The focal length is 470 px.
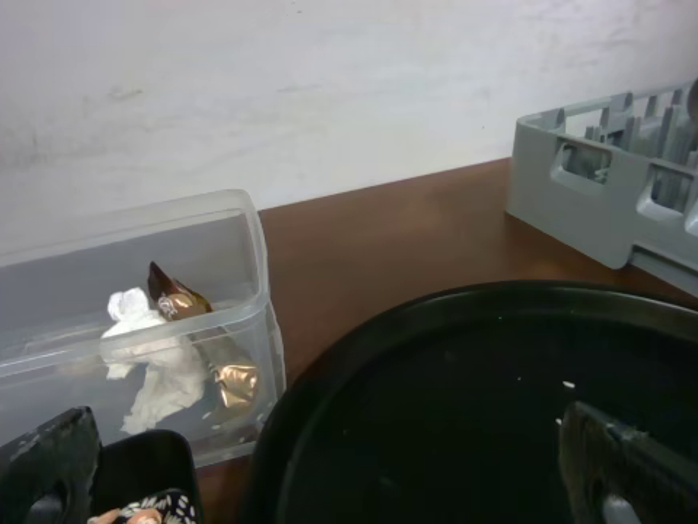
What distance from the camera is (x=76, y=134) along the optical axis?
1.716 ft

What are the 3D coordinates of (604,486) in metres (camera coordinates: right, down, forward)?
(0.044, 0.039, 0.082)

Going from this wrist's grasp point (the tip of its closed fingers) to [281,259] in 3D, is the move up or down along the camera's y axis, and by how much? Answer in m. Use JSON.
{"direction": "up", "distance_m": 0.036}

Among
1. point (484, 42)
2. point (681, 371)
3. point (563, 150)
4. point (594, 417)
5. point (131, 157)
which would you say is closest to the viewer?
point (594, 417)

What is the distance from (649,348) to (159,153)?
1.729 ft

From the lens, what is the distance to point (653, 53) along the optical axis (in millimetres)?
693

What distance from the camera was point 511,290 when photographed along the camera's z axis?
0.385 metres

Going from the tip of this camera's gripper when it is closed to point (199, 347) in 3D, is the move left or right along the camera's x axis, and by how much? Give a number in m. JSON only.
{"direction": "left", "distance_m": 0.075}

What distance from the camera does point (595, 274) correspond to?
425 mm

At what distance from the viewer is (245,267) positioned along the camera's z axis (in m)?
0.419

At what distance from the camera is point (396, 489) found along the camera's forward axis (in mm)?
261

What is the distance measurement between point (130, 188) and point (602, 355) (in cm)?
52.6

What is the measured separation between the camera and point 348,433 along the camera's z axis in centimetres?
29.5

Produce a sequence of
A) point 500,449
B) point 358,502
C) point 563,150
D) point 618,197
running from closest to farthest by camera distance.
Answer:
1. point 358,502
2. point 500,449
3. point 618,197
4. point 563,150

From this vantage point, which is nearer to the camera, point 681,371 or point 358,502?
point 358,502

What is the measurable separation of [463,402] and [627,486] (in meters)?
0.242

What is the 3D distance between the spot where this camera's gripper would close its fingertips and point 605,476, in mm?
50

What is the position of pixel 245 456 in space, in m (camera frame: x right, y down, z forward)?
(-0.065, 0.120, 0.289)

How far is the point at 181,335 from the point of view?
0.238 m

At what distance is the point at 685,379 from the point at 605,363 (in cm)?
4.6

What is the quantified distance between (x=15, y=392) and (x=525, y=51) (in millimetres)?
668

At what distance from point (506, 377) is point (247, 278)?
0.232 meters

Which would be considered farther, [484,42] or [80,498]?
[484,42]

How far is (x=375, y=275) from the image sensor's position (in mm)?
461

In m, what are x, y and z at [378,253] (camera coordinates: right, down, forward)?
(0.031, -0.008, 0.497)

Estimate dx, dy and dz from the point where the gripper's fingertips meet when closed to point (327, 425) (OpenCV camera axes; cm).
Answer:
(-0.9, 7.0, 20.4)

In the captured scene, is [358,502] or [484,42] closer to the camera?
[358,502]
